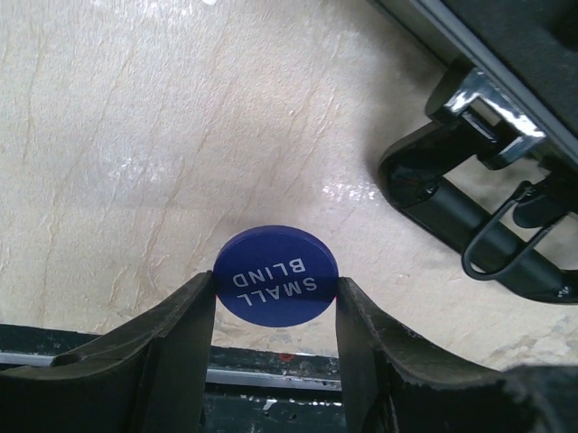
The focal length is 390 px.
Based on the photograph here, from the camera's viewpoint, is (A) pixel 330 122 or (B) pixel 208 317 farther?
(A) pixel 330 122

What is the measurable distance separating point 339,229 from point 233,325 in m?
0.081

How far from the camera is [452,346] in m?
0.233

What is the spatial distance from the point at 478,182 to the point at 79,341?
22.6cm

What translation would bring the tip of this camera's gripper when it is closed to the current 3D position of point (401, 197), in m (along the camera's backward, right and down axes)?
(-0.018, 0.053, -0.034)

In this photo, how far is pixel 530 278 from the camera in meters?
0.185

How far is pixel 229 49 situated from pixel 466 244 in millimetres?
130

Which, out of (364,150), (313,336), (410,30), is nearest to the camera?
(410,30)

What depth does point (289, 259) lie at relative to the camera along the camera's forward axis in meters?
0.140

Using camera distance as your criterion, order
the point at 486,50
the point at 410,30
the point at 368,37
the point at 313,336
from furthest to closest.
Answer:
the point at 313,336 → the point at 368,37 → the point at 410,30 → the point at 486,50

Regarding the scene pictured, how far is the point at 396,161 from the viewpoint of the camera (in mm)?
154

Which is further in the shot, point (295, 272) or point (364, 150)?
point (364, 150)

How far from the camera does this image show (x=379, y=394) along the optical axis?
6.9cm

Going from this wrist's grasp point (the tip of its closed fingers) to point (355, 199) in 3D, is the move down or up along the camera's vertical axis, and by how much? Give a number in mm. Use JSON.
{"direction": "up", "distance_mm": 34}

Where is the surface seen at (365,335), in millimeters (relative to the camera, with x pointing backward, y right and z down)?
(-87, 17, 27)

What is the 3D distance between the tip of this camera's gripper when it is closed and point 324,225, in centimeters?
5.3

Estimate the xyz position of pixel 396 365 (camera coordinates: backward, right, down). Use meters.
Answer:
(-0.067, 0.019, 0.026)

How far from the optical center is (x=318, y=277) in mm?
143

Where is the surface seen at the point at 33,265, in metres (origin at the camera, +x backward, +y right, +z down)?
(-0.192, -0.126, 0.024)

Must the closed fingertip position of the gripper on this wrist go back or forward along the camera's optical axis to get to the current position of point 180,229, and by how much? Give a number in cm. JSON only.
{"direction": "forward", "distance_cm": 4.0}

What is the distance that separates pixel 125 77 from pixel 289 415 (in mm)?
215

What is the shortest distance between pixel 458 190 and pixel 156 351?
0.455 feet

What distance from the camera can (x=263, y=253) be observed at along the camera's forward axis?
0.139m

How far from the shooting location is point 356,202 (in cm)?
18.7

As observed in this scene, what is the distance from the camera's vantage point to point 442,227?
6.75 inches

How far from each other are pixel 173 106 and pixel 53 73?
0.155ft

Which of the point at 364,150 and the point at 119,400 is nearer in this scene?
the point at 119,400
